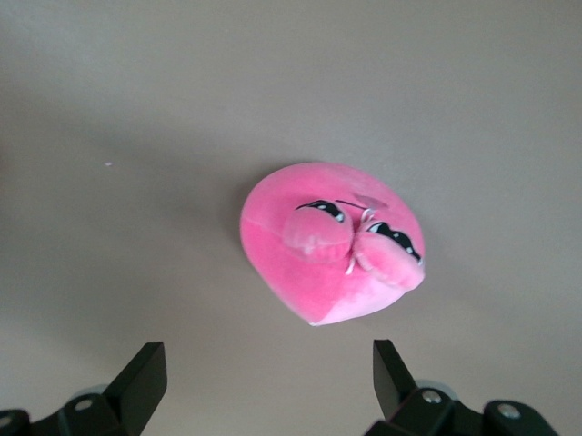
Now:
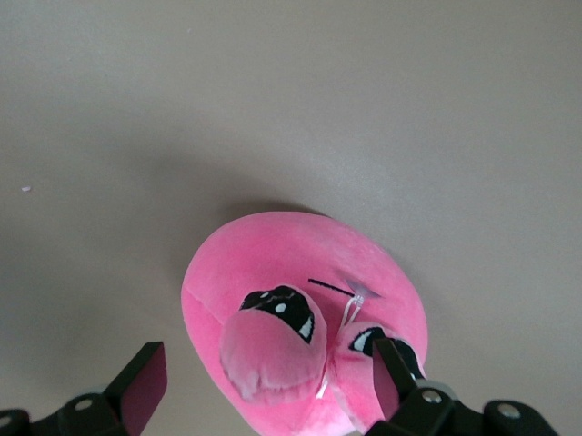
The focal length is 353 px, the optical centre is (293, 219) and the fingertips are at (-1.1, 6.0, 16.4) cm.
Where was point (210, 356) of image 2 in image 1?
[269, 263]
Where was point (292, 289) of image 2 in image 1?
[326, 201]
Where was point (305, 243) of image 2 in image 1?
[331, 178]
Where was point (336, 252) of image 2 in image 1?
[353, 184]
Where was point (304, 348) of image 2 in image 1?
[340, 225]
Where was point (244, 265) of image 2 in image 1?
[289, 194]
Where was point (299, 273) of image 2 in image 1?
[329, 196]
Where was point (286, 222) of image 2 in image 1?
[316, 167]
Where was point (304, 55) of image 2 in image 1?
[316, 43]
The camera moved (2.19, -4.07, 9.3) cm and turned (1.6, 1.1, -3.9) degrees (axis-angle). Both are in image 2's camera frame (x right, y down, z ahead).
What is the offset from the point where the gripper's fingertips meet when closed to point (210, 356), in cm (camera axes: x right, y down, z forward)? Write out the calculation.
In image 1: (269, 263)
Lens distortion: small
Without the rotation = (269, 263) rotated by (-1.6, -1.1, 3.9) degrees = (259, 271)
Shift in y = 271 - 356 = -85 px
Pixels from centre = 271 - 219 = 52 px
Depth = (focal length * move down - pixels from centre * move ahead) / shift = (353 * (-4.07) - 52 * 9.3) / (-85) = (-1436.71 - 483.6) / (-85) = -1920.31 / (-85) = 22.6 cm
Right of the camera = (x - centre x) * depth / focal length = (210 - 293) * 22.6 / 353 = -5.3 cm
Down from the camera = (y - centre y) * depth / focal length = (356 - 219) * 22.6 / 353 = 8.8 cm
Offset = (right, down, depth) - fingertips = (-5.3, 8.8, 22.6) - (-1.1, 6.0, 16.4) = (-4.2, 2.8, 6.2) cm
If I closed now, would that point be between the fingertips? no
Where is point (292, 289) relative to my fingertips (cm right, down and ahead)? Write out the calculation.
In image 1: (326, 201)
Lens distortion: small
Without the rotation = (326, 201) rotated by (-1.6, -1.1, 3.9) degrees = (320, 213)
Shift in y = 213 - 289 = -76 px
Pixels from centre = 213 - 219 = -6 px
Depth = (focal length * move down - pixels from centre * move ahead) / shift = (353 * (-4.07) - (-6) * 9.3) / (-76) = (-1436.71 - (-55.8)) / (-76) = -1380.91 / (-76) = 18.2 cm
Right of the camera = (x - centre x) * depth / focal length = (292 - 293) * 18.2 / 353 = -0.1 cm
Down from the camera = (y - centre y) * depth / focal length = (289 - 219) * 18.2 / 353 = 3.6 cm
Offset = (right, down, depth) - fingertips = (-0.1, 3.6, 18.2) - (-1.1, 6.0, 16.4) = (1.0, -2.4, 1.8) cm
If I closed now, would that point be between the fingertips? no
